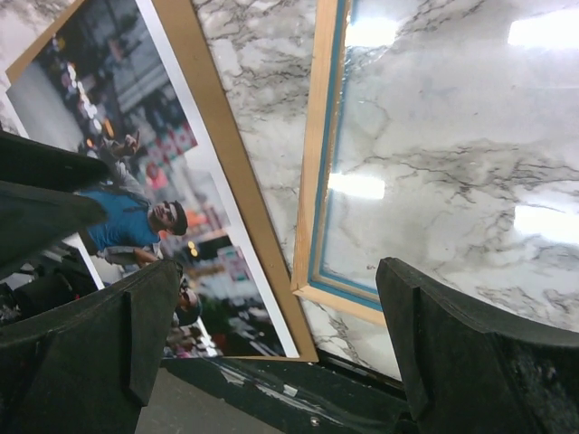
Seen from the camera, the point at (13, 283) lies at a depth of 52.0 centimetres.
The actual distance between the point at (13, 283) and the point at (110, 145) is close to 30.6 centimetres.
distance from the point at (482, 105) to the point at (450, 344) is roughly 18.8 centimetres
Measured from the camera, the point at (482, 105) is 21.9 centimetres away.
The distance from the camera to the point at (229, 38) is 28.3 centimetres.
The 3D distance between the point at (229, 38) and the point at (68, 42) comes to 20.7 centimetres.
